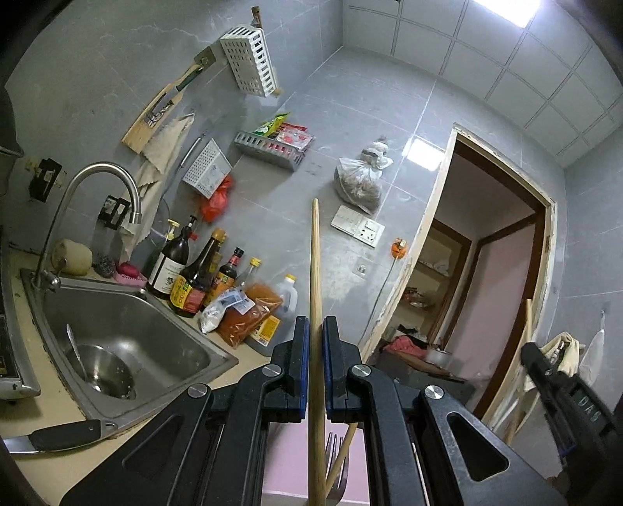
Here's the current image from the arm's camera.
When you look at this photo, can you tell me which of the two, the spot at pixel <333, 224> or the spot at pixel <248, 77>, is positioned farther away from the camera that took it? The spot at pixel <333, 224>.
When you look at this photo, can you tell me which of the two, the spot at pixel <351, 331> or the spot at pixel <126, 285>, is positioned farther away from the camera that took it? The spot at pixel <351, 331>.
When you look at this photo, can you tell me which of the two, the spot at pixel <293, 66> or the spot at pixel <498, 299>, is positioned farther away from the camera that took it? The spot at pixel <498, 299>.
